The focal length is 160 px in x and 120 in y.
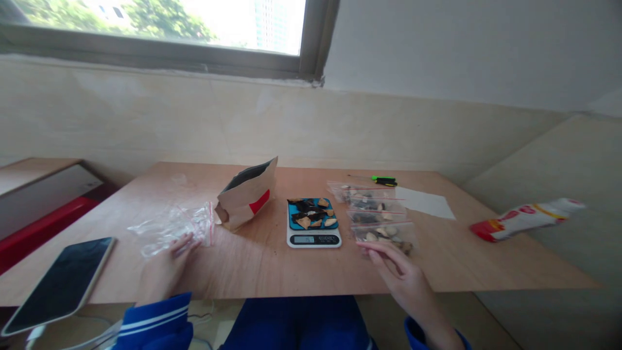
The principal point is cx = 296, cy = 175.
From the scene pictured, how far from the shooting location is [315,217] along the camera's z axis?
407mm

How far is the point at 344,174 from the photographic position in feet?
2.13

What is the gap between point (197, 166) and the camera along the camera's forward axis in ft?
2.07

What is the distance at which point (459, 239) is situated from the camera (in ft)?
1.41

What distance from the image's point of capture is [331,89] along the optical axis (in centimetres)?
44.6

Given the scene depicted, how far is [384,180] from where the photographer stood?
623mm

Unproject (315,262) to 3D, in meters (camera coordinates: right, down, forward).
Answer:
(0.041, 0.255, 0.343)

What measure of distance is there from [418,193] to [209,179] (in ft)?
2.53

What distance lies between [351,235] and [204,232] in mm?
368

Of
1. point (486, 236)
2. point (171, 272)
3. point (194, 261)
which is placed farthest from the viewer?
point (486, 236)

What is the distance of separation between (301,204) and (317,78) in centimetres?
46.5

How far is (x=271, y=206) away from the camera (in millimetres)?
473

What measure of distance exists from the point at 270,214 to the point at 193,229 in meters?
0.19

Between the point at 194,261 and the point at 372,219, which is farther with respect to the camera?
the point at 372,219

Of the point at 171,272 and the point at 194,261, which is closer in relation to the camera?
the point at 171,272

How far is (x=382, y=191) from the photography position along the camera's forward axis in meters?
0.50

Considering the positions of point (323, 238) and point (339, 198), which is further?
point (339, 198)

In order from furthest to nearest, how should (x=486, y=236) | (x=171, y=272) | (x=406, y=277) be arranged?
(x=486, y=236), (x=171, y=272), (x=406, y=277)

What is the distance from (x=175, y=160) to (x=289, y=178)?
46.6 centimetres

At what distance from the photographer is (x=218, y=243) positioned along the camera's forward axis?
0.36 meters

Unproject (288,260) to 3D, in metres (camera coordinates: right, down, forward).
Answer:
(-0.018, 0.248, 0.344)

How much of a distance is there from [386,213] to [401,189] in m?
0.22

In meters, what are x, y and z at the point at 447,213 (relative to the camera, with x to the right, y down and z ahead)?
(0.491, 0.161, 0.505)
